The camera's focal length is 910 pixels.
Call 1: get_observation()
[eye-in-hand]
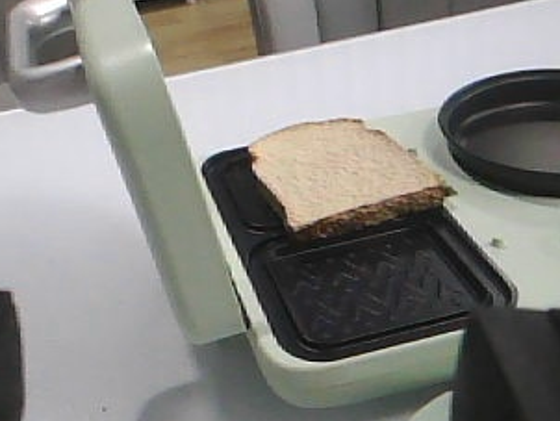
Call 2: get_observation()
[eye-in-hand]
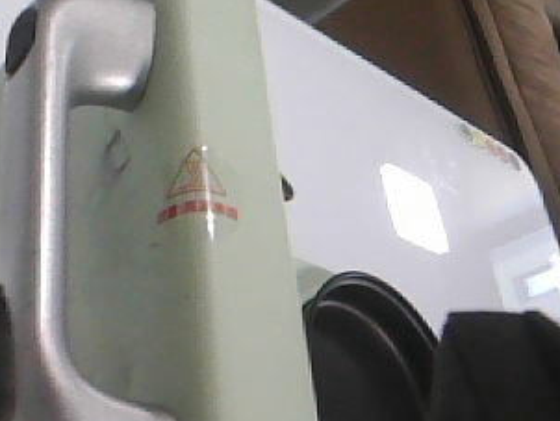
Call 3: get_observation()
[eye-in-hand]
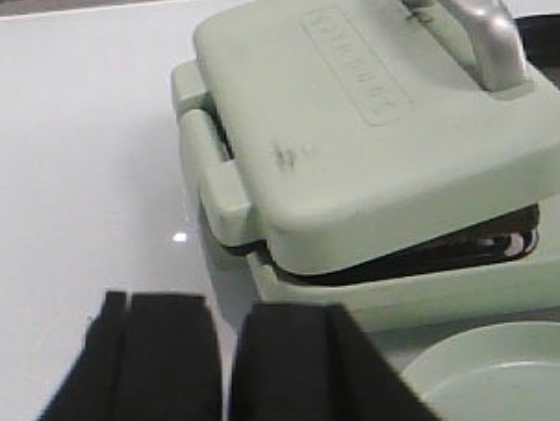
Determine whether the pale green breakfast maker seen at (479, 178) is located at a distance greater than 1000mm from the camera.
No
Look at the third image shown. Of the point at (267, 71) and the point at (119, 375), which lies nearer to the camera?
point at (119, 375)
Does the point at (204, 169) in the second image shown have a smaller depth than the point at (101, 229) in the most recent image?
Yes
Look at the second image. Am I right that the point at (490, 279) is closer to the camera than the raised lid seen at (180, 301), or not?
No
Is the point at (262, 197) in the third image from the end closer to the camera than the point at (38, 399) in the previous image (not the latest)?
No
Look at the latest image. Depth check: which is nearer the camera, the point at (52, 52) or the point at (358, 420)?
point at (358, 420)
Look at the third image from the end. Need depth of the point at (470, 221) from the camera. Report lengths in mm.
571
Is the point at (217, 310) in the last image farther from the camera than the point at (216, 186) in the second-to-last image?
Yes
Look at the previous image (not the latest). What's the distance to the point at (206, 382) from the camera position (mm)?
211
